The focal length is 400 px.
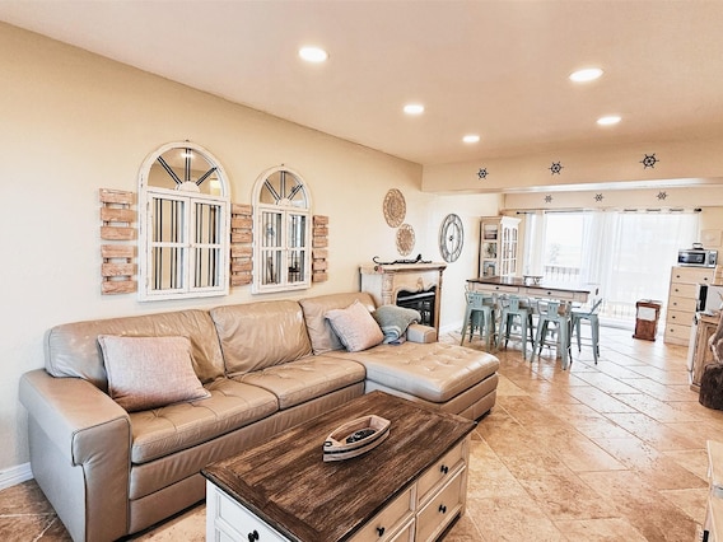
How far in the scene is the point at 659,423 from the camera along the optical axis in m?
3.32

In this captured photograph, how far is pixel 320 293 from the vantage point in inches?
160

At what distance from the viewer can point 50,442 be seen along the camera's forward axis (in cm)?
198

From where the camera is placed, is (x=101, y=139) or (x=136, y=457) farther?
(x=101, y=139)

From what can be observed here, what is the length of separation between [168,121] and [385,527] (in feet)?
9.04

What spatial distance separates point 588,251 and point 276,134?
20.3 ft

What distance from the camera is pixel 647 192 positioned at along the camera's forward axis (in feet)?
21.4

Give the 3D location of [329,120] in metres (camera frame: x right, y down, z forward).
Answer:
(-0.28, -1.32, 3.52)

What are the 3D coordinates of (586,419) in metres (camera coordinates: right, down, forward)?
(1.89, 1.25, 3.35)

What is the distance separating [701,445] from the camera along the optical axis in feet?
9.64

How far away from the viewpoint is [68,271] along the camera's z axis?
7.85ft

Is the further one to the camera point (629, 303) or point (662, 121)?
point (629, 303)

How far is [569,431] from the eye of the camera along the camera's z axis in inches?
123

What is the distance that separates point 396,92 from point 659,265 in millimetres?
6309

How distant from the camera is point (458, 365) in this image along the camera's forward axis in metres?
3.12

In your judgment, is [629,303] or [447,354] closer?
[447,354]

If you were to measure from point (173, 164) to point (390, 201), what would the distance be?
8.72 feet

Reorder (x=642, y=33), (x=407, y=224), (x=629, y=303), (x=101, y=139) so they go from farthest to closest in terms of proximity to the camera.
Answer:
(x=629, y=303) > (x=407, y=224) > (x=101, y=139) > (x=642, y=33)

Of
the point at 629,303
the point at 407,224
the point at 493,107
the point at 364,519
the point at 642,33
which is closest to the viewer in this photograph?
the point at 364,519

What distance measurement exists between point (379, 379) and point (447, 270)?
3.54m

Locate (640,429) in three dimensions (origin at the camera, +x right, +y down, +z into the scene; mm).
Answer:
(2236, 1268, 3188)

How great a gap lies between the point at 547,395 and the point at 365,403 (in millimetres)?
2341

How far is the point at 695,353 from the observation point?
13.9 feet
